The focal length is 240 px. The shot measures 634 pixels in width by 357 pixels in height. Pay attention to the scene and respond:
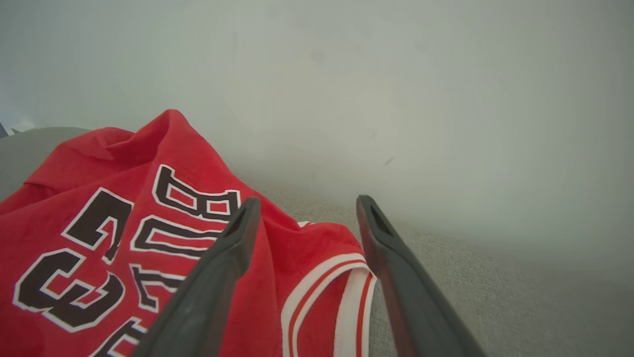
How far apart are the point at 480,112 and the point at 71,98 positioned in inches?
30.77

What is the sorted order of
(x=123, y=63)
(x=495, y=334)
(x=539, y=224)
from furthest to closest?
(x=123, y=63) > (x=539, y=224) > (x=495, y=334)

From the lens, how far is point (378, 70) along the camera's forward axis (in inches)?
11.61

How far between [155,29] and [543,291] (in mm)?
594

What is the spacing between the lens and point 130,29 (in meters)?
0.387

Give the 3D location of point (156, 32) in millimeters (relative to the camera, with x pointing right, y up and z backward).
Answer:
(-255, 262, -376)

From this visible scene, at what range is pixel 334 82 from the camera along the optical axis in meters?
0.320

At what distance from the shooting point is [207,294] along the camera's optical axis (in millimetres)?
67

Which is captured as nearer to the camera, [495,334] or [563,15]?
[495,334]

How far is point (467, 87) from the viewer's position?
0.271 metres

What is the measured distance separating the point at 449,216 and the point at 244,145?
0.344 meters

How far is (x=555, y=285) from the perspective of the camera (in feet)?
0.695

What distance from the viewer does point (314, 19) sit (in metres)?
0.293

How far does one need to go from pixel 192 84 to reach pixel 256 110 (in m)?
0.123

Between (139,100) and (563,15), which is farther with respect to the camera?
(139,100)

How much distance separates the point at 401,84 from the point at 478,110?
9.3 centimetres

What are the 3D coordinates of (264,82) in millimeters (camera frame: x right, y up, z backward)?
(-76, 168, -353)

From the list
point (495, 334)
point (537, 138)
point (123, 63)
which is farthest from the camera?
point (123, 63)

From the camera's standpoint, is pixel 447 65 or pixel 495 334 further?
pixel 447 65

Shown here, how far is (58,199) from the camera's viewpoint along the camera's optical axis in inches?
7.59

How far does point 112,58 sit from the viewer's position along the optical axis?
16.85 inches

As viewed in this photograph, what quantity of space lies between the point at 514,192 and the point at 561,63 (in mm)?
148

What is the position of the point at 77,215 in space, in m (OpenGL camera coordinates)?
(-0.195, -0.014, -0.192)
